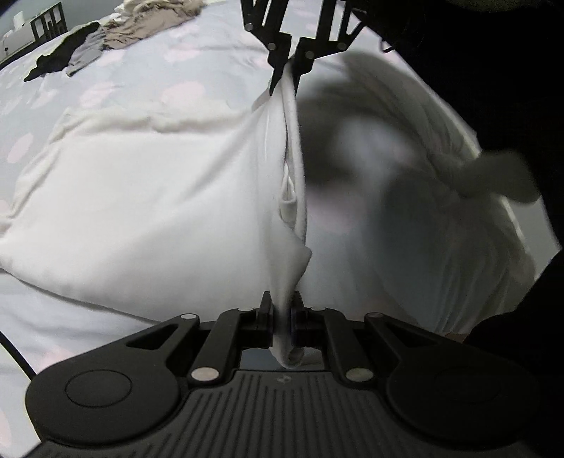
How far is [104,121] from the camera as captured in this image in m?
0.281

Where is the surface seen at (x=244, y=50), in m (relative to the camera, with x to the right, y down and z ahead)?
(-0.078, -0.345, 0.398)

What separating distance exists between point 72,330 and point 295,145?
0.829 feet

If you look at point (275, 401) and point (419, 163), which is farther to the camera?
point (419, 163)

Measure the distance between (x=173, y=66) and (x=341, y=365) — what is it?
1.608 ft

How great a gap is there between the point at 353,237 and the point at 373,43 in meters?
0.578

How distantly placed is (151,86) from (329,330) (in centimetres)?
42.5

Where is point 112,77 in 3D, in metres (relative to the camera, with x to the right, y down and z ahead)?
(-0.322, -0.292, 0.338)

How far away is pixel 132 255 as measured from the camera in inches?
8.44

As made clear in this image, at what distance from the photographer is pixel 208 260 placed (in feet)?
0.740

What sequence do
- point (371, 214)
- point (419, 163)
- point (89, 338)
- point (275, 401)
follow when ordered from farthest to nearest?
point (419, 163)
point (371, 214)
point (89, 338)
point (275, 401)

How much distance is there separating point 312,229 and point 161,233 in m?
0.146

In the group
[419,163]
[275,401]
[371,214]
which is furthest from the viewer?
[419,163]

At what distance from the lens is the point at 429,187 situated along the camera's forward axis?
1.014ft

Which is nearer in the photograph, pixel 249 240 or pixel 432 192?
pixel 249 240

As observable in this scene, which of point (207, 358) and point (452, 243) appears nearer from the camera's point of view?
point (207, 358)

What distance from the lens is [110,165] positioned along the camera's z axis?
0.830 feet

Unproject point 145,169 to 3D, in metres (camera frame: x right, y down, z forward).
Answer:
(-0.158, -0.074, 0.257)

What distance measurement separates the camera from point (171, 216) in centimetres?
23.8

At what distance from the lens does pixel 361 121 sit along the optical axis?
0.339 meters

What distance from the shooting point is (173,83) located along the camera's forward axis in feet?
1.086

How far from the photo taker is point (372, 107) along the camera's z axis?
36.2 cm

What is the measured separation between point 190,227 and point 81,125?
0.886 ft
